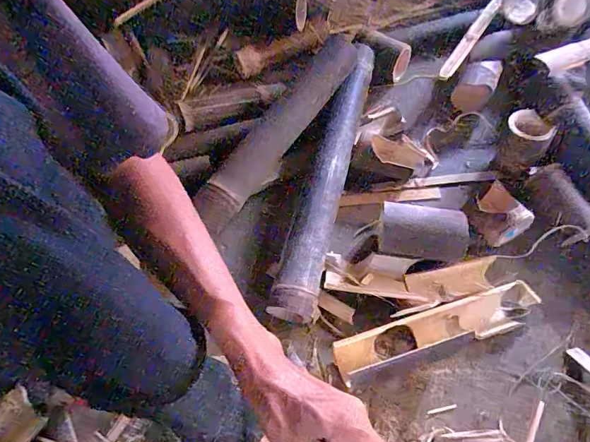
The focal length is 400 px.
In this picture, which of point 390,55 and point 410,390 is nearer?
point 410,390

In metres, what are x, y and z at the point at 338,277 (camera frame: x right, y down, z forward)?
(0.067, 0.086, 0.616)

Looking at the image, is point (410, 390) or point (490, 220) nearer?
point (410, 390)

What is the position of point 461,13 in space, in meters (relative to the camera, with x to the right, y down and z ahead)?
(0.383, -0.477, 0.915)

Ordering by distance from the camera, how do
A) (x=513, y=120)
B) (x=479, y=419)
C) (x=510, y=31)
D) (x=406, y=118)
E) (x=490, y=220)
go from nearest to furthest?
1. (x=479, y=419)
2. (x=490, y=220)
3. (x=513, y=120)
4. (x=406, y=118)
5. (x=510, y=31)

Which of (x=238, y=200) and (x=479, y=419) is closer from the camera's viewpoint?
(x=479, y=419)

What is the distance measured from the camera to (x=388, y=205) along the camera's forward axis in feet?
2.08

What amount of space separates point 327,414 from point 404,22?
3.199 ft

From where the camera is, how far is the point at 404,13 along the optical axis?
1009 mm

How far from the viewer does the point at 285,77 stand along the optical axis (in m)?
0.85

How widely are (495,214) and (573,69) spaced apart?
1.078 feet

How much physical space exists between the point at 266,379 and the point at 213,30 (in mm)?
770

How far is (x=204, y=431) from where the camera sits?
45.7 centimetres

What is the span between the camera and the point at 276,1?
31.24 inches

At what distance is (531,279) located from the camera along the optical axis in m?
0.61

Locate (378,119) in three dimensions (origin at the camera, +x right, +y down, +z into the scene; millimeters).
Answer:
(165, -200, 791)

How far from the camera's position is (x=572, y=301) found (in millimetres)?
600

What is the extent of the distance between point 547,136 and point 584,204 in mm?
127

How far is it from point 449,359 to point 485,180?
32.6 centimetres

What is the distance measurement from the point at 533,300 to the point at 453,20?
66.7cm

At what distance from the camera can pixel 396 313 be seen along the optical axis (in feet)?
1.87

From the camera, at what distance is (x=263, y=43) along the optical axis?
85.3 centimetres

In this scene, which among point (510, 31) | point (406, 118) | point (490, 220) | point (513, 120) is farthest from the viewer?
point (510, 31)
